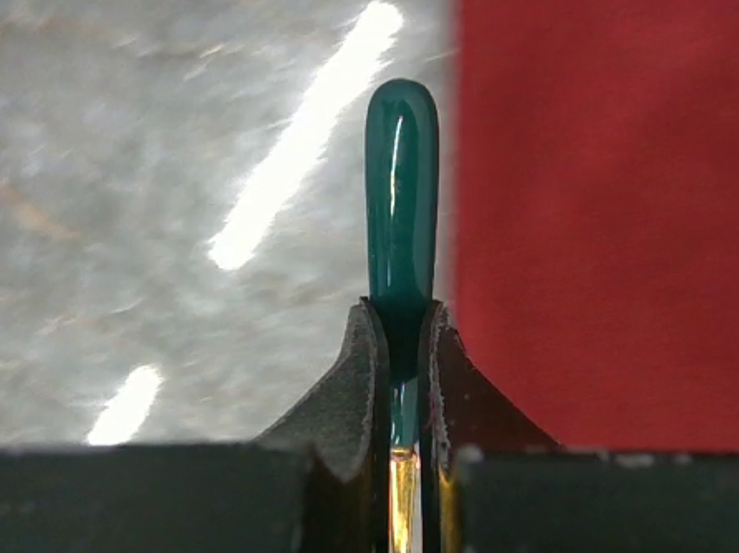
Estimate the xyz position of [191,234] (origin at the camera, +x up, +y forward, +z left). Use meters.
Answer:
(0.015, 0.235, 0.063)

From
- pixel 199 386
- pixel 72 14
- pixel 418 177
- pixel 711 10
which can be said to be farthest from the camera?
pixel 199 386

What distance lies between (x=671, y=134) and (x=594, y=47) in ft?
0.114

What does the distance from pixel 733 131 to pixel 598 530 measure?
7.23 inches

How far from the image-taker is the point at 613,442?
0.216m

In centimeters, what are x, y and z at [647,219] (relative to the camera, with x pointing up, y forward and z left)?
(1.7, 19.2, -8.5)

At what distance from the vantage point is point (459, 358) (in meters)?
0.111

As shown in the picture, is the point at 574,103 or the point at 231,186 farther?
the point at 231,186

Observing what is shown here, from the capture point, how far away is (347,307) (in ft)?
0.752

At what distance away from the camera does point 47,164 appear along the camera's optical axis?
0.789ft

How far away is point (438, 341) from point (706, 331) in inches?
4.85

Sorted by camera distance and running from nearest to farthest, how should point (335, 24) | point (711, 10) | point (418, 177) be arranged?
point (418, 177) < point (711, 10) < point (335, 24)

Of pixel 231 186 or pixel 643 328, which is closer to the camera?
pixel 643 328

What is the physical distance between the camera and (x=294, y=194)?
0.221 meters

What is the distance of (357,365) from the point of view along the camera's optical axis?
10.8 centimetres

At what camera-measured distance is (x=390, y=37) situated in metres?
0.198

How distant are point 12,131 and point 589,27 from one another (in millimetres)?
203

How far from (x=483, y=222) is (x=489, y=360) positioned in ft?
0.153

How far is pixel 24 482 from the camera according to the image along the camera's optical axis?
1.39 inches

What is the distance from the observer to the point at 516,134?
7.53 inches

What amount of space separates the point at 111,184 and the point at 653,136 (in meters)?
0.184

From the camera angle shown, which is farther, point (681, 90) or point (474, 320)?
point (474, 320)

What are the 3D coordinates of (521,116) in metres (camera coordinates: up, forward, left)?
(0.048, 0.190, -0.046)
